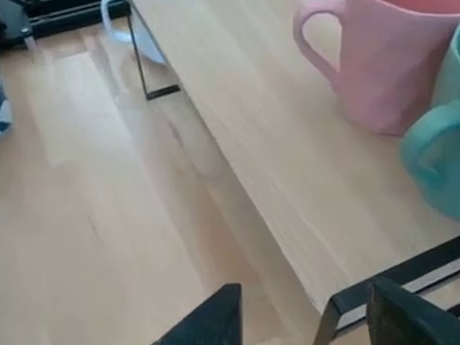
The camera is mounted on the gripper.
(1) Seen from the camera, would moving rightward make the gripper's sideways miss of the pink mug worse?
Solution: no
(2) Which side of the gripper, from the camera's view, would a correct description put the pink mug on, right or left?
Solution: right
